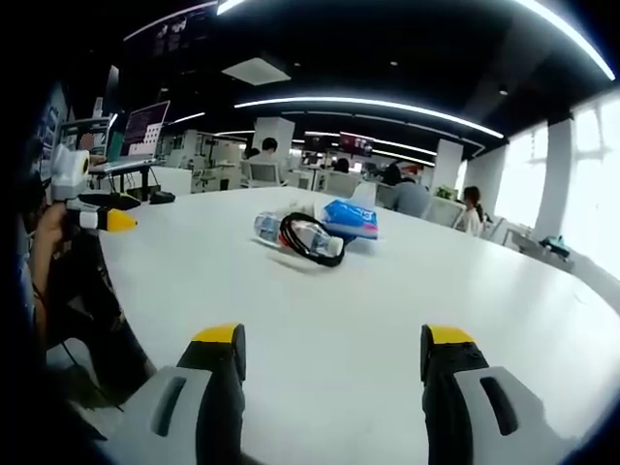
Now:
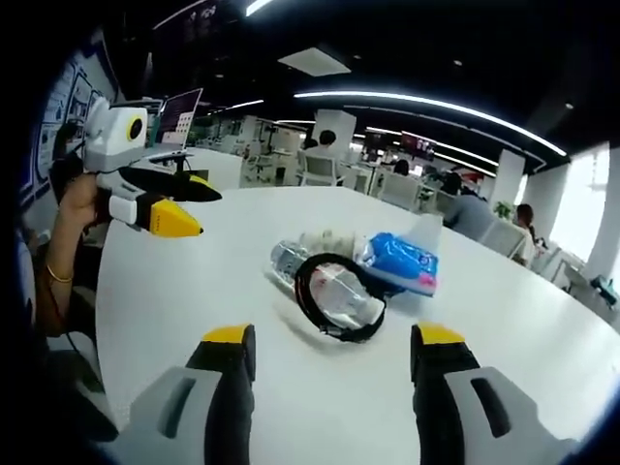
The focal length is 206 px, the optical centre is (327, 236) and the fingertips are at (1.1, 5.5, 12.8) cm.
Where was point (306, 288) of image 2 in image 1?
[289, 231]
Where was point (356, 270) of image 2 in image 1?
[319, 224]
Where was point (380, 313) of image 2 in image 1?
[341, 247]
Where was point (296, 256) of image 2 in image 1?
[275, 219]
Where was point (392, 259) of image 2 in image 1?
[343, 215]
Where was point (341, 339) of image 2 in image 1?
[317, 262]
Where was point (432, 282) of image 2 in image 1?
[374, 227]
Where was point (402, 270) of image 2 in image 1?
[351, 221]
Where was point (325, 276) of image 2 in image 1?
[299, 226]
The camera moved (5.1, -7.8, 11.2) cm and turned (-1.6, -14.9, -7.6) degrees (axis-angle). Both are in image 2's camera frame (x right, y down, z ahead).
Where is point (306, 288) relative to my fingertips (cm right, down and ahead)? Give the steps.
In image 1: (289, 231)
Lens distortion: small
With the camera's turn undone = (289, 231) rotated by (1.6, 14.9, 7.6) degrees = (344, 224)
Shift in y = 224 - 288 = -64 px
Pixels from centre = 224 - 236 = -12 px
Depth = (focal length * move down - pixels from centre * move ahead) / shift = (206 * (-7.8) - (-12) * 11.2) / (-64) = (-1606.8 - (-134.4)) / (-64) = -1472.4 / (-64) = 23.0 cm
Right of the camera: about -2.4 cm
Down from the camera: about 6.0 cm
From the fingertips = (right, down, depth) - fingertips = (-2.4, 6.0, 23.0) - (1.1, 5.5, 12.8) = (-3.5, 0.5, 10.2) cm
Between the fingers? no
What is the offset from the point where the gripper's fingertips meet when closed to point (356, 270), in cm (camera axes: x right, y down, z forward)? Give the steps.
In image 1: (319, 224)
Lens distortion: small
With the camera's turn undone = (319, 224) rotated by (1.6, 14.9, 7.6) degrees = (375, 220)
Shift in y = 220 - 270 = -50 px
Pixels from centre = 220 - 236 = -16 px
Depth = (focal length * move down - pixels from centre * move ahead) / shift = (206 * (-7.8) - (-16) * 11.2) / (-50) = (-1606.8 - (-179.2)) / (-50) = -1427.6 / (-50) = 28.6 cm
Right of the camera: about 4.0 cm
Down from the camera: about 4.9 cm
From the fingertips = (right, down, depth) - fingertips = (4.0, 4.9, 28.6) - (1.1, 5.5, 12.8) = (2.9, -0.6, 15.8) cm
Between the fingers? no
